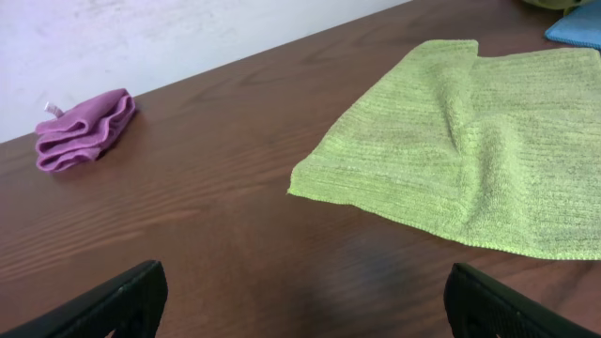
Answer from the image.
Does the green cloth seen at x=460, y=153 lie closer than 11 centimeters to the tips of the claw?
No.
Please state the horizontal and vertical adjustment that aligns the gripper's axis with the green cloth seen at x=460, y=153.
Right 15.6 centimeters, then down 4.5 centimeters.
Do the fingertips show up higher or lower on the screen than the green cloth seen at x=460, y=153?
Lower.
